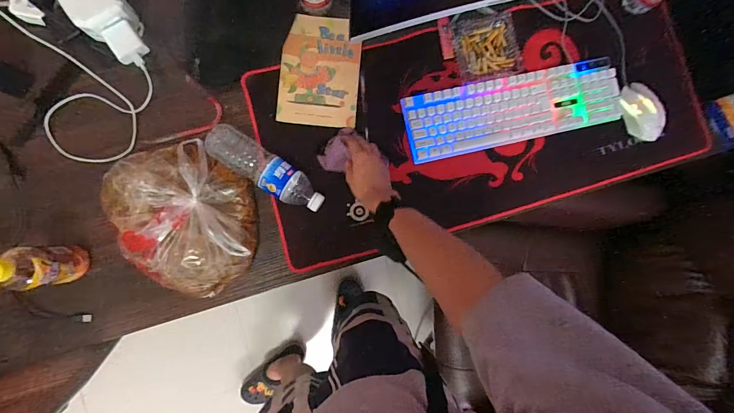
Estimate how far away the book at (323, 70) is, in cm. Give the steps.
Opposite edges: (318, 16), (318, 126)
Real size ≈ 20.9 cm
Size in the image = 126 - 16 = 110 px
Focal length ≈ 360 px
Depth = focal length × real size / size in the image = 360 × 20.9 / 110 = 68.4 cm
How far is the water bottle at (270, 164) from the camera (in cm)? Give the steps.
Opposite edges: (208, 132), (320, 207)
Real size ≈ 24.1 cm
Size in the image = √((320 - 208)² + (207 - 132)²) = 135 px
Depth = focal length × real size / size in the image = 360 × 24.1 / 135 = 64.3 cm
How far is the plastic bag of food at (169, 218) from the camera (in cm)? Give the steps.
Opposite edges: (192, 139), (192, 296)
Real size ≈ 27.3 cm
Size in the image = 296 - 139 = 157 px
Depth = focal length × real size / size in the image = 360 × 27.3 / 157 = 62.6 cm
